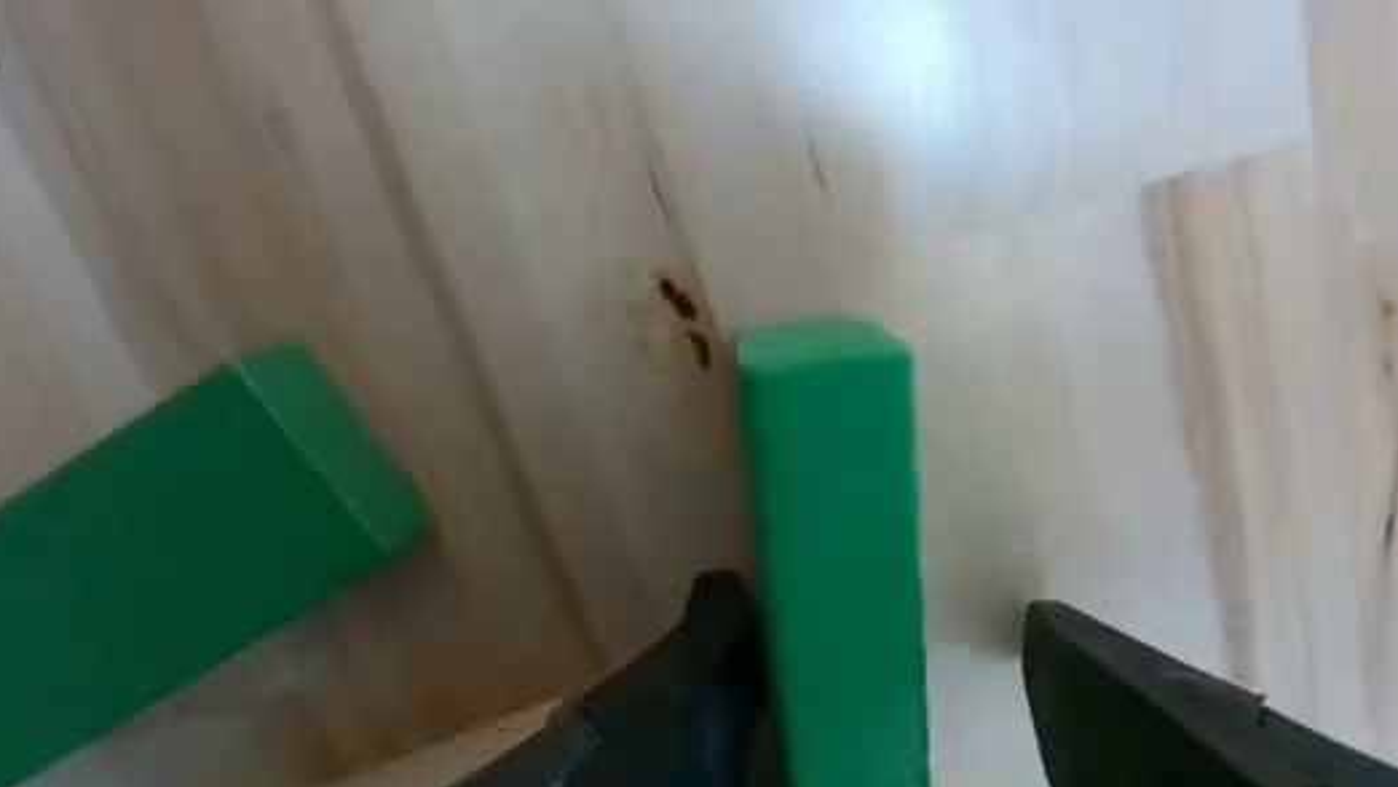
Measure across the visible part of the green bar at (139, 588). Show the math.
Real size: about 2.4 cm
Edge pixels: (65, 464), (193, 678)
Size in the image = sqrt((193 - 65)^2 + (678 - 464)^2) = 249 px
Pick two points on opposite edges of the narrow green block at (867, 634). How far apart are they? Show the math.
Real size: about 1.5 cm
Edge pixels: (765, 640), (923, 631)
Size in the image = sqrt((923 - 765)^2 + (640 - 631)^2) = 158 px
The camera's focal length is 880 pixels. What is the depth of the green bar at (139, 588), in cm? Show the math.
Distance = focal length * real size / size in the image = 880 * 2.4 / 249 = 8.5 cm
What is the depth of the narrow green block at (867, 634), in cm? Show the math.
Distance = focal length * real size / size in the image = 880 * 1.5 / 158 = 8.4 cm
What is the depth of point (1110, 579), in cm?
11.1
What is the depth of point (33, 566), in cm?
8.3
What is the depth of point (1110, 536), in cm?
10.9
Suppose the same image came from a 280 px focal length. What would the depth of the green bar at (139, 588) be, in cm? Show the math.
Distance = focal length * real size / size in the image = 280 * 2.4 / 249 = 2.7 cm
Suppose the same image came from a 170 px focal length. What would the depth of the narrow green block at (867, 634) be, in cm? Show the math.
Distance = focal length * real size / size in the image = 170 * 1.5 / 158 = 1.6 cm
